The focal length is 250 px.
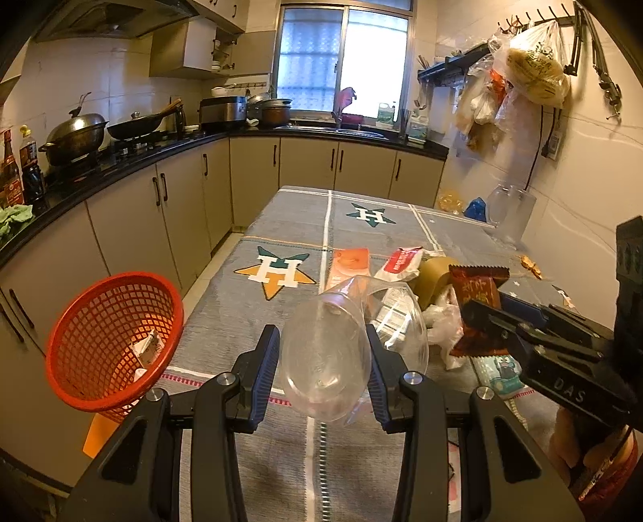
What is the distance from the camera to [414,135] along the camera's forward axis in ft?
5.364

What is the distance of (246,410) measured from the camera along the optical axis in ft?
0.220

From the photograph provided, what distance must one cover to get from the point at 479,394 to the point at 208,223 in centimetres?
155.2

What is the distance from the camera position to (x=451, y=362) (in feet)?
0.697

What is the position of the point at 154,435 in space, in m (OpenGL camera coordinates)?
(-0.047, -0.048, -0.046)

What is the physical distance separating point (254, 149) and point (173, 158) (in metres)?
0.649

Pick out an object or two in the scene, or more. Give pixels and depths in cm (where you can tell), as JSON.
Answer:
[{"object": "red mesh basket", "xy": [108, 341]}, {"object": "clear plastic cup", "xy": [321, 361]}, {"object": "red-and-white packet", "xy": [402, 263], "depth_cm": 31.3}, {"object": "orange carton", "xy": [349, 264], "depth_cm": 30.4}, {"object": "grey tablecloth", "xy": [249, 321], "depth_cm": 24.3}]

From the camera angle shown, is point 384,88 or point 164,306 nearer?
point 164,306

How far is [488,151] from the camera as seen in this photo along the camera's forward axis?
0.861 metres

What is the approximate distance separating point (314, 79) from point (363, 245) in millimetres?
2048

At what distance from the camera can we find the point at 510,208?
45.4cm

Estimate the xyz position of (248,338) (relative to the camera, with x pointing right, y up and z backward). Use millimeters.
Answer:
(-68, -69, -225)

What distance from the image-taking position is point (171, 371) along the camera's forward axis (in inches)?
6.98

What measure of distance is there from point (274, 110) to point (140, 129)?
1.038m

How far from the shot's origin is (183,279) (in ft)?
3.895

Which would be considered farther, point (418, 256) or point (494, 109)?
point (494, 109)

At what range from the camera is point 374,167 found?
1.447 m
